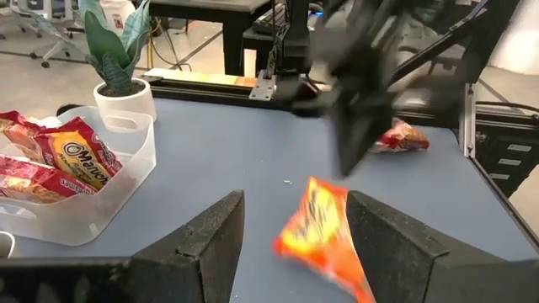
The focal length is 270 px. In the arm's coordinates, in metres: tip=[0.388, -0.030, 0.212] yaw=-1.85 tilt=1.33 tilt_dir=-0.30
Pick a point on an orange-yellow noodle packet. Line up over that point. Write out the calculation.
Orange-yellow noodle packet: pixel (324, 231)
Where the gripper would land: below the image
Gap right in the image: about 0.063 m
Gap up in the image: about 0.132 m
Image right, in the arm's axes = (cos(yaw), sin(yaw)) = (cos(-1.85), sin(-1.85)) = (-0.276, -0.961)
Image up, in the arm's axes = (-sin(yaw), cos(yaw)) = (0.961, -0.276)
Move = gap right * image right + gap up * image up = 0.063 * (-0.276, -0.961) + 0.132 * (0.961, -0.276) = (0.109, -0.097) m
Target = tip + move = (0.388, -0.030) + (0.109, -0.097) = (0.497, -0.127) m
Length of the move = sqrt(0.109^2 + (-0.097)^2) = 0.146 m
Lined up already (within 0.02 m)? 0.146 >= 0.02, so no
